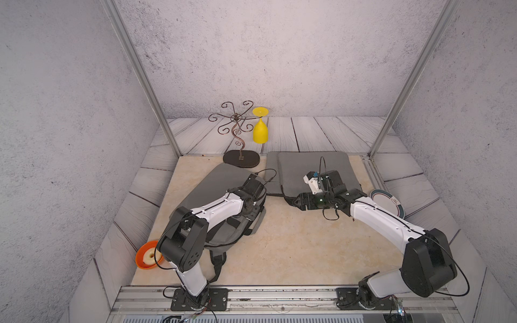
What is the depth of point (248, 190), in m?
0.74
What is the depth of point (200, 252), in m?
0.49
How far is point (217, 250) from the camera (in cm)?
85.0
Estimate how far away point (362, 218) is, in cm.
57.3
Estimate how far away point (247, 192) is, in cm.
74.3
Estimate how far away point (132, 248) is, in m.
0.84
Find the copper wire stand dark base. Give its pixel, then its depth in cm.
(240, 158), 119.1 cm
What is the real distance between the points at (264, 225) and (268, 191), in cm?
17.4
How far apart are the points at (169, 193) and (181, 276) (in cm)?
61.1
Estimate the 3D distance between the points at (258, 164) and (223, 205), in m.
0.62
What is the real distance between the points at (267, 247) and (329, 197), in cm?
36.2
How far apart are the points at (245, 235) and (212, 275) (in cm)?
20.2
